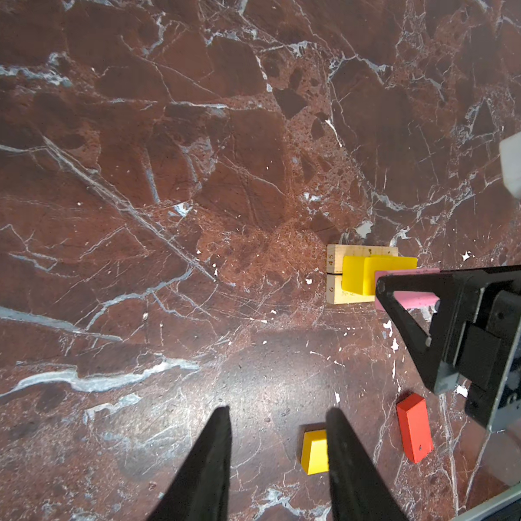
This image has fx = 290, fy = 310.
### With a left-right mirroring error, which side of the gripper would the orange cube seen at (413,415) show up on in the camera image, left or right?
Left

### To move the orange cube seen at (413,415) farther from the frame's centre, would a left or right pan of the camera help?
Left

